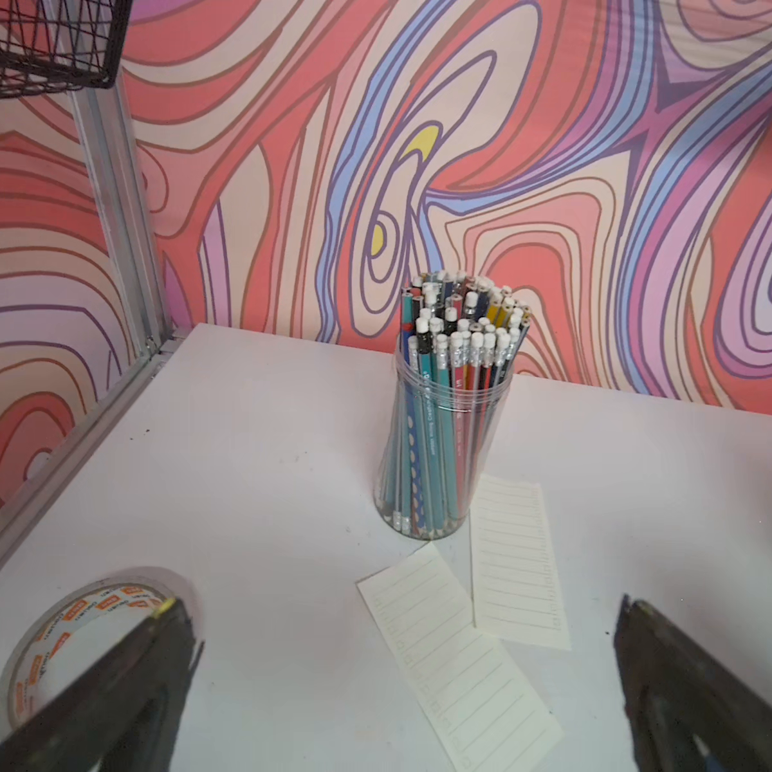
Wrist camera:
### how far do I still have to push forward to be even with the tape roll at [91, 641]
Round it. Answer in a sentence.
Projected onto the approach axis, the distance from the fingertips to the tape roll at [91, 641] comes to 10 cm.

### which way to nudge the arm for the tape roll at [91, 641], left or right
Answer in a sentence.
In the photo, the tape roll at [91, 641] is found to the left of the gripper.

